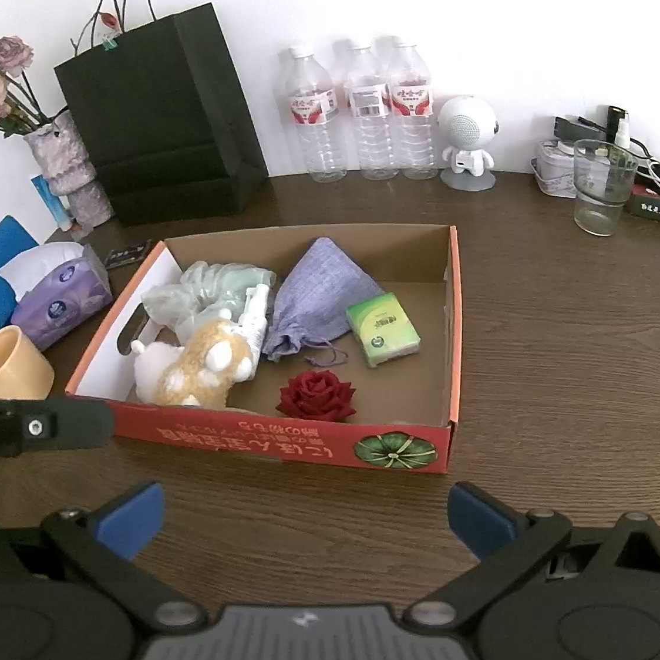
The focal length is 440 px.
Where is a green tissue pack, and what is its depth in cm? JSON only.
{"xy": [380, 328], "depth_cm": 39.2}
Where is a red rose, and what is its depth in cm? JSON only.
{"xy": [316, 396], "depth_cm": 34.3}
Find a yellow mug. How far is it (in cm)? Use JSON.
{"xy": [8, 365], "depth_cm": 41.1}
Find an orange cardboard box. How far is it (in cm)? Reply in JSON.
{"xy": [282, 442], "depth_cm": 32.5}
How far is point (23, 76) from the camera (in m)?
0.451
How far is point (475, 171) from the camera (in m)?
0.549
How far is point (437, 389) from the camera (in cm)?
36.7
